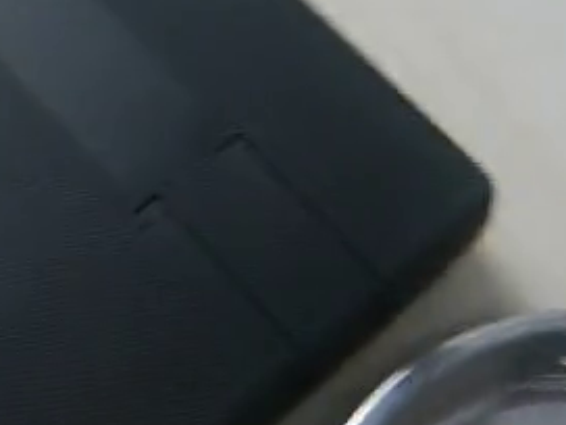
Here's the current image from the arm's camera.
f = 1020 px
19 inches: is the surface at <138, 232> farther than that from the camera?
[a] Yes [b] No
b
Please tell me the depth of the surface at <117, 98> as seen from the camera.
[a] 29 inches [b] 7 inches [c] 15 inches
c
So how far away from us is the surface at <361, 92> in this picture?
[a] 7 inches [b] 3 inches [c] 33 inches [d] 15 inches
d
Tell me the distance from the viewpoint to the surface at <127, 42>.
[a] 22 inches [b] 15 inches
b
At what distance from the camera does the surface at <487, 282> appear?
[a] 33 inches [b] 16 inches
b
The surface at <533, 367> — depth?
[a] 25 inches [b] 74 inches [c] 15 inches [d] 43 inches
c
